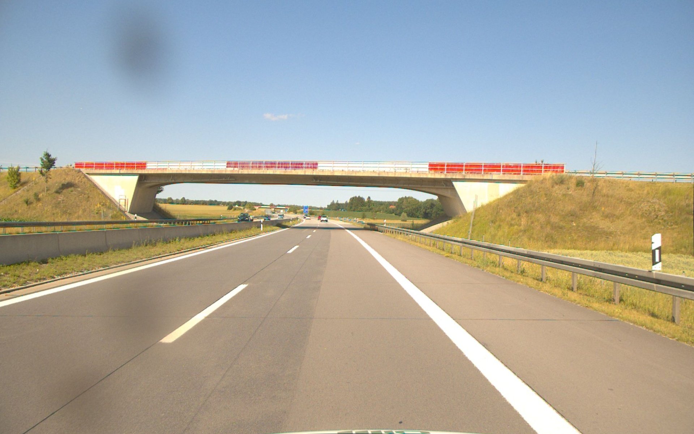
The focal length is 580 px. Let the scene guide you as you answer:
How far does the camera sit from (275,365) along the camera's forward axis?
19.7 ft

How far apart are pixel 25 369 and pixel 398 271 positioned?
12.0m

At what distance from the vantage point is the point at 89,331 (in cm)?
778

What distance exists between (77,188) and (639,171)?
6907 centimetres

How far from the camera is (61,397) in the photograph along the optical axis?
4.88 m

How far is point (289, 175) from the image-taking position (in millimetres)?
70666

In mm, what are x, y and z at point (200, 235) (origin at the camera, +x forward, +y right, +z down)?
(34235, -8959, 1221)

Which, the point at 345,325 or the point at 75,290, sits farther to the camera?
the point at 75,290

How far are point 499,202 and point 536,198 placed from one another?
3221 mm

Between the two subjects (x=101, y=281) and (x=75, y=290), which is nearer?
(x=75, y=290)

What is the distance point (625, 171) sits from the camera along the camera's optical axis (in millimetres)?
51454

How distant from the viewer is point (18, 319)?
8561mm

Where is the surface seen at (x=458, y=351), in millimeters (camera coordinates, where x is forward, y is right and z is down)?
(6846, 1244, 1541)

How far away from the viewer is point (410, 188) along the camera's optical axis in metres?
69.4

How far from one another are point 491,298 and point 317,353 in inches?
220

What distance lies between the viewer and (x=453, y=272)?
16672mm

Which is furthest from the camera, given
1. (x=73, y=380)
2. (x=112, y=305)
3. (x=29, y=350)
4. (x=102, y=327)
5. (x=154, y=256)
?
(x=154, y=256)

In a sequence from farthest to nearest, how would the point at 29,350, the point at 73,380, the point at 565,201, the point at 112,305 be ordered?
the point at 565,201, the point at 112,305, the point at 29,350, the point at 73,380

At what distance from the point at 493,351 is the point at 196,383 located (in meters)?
3.34

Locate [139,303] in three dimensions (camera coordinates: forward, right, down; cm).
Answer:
(1021, -374, 150)

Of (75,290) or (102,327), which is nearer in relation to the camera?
(102,327)

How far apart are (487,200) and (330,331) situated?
51.2 m

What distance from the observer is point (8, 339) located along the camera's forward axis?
23.6 ft
